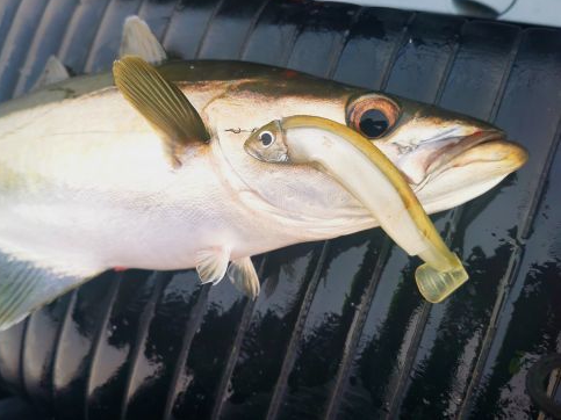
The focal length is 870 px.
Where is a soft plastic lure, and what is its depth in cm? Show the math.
Position in the image: (366, 189)
Endpoints: (280, 120), (466, 280)
Apparent span = sqrt((466 - 280)**2 + (280 - 120)**2) = 245 px
Physical span ~ 10.2 cm
Depth = focal length * physical span / apparent span = 870 * 10.2 / 245 = 36.2 cm
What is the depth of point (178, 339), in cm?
45.8
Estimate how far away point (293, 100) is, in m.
0.385
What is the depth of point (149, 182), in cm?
40.3
